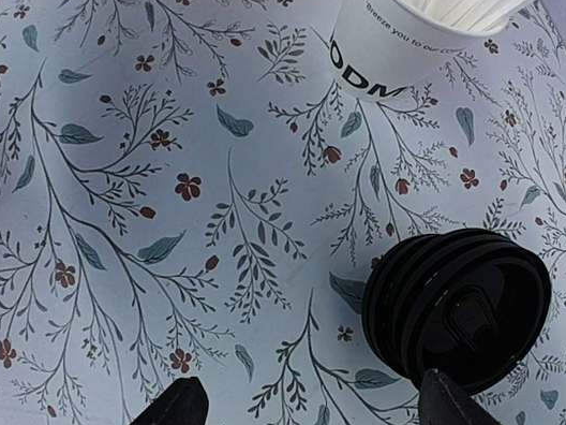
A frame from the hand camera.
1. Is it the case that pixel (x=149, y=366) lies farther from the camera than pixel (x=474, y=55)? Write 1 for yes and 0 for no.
0
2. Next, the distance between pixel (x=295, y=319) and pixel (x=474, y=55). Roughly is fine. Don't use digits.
twenty-six centimetres
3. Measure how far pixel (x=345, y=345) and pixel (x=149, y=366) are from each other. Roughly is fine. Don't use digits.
twelve centimetres
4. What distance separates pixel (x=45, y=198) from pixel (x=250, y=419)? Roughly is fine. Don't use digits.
nineteen centimetres
